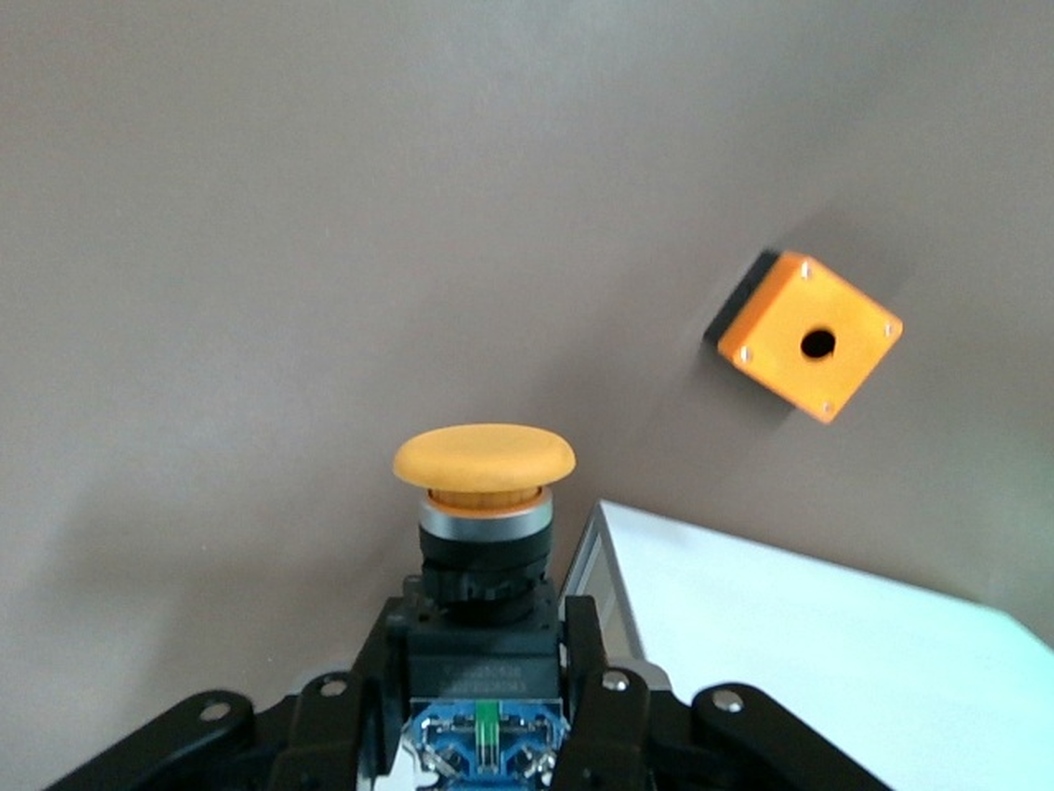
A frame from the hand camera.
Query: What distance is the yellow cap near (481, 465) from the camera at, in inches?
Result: approx. 5 inches
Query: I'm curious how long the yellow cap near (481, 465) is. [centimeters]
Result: approx. 4 centimeters
